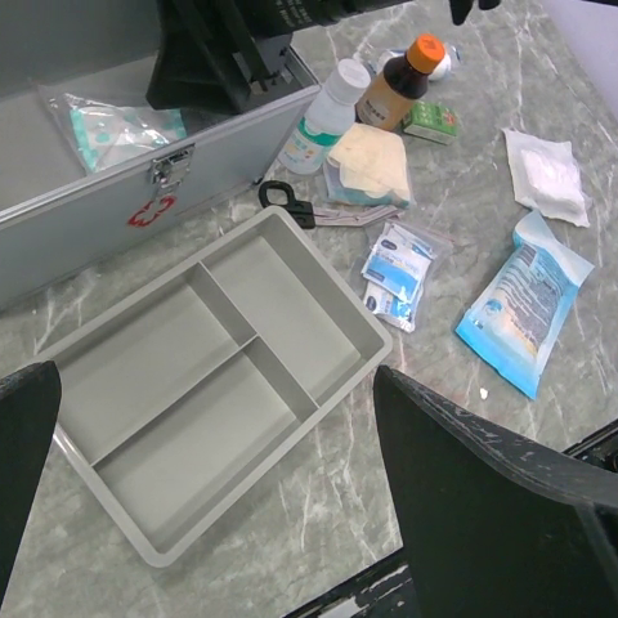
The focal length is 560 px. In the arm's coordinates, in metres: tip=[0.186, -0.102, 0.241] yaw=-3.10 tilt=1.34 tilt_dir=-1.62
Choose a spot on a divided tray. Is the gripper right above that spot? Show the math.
Divided tray: pixel (137, 374)
Spot straight below the gripper: (103, 485)
Gap right in the image ≈ 0.015 m
Gap up in the image ≈ 0.074 m
Image right, in the arm's axes = (cos(yaw), sin(yaw)) = (cos(-3.10), sin(-3.10)) = (-0.999, -0.042)
Image up, in the arm's axes = (-sin(yaw), cos(yaw)) = (0.042, -0.999)
Move = gap right × image right + gap up × image up = 0.015 × (-0.999, -0.042) + 0.074 × (0.042, -0.999) = (-0.012, -0.075) m
New position = tip + move = (0.186, -0.102) + (-0.012, -0.075) = (0.174, -0.177) m
Distance to move = √((-0.012)² + (-0.075)²) = 0.076 m
Lined up (within 0.02 m)? 0.076 ≥ 0.02, so no
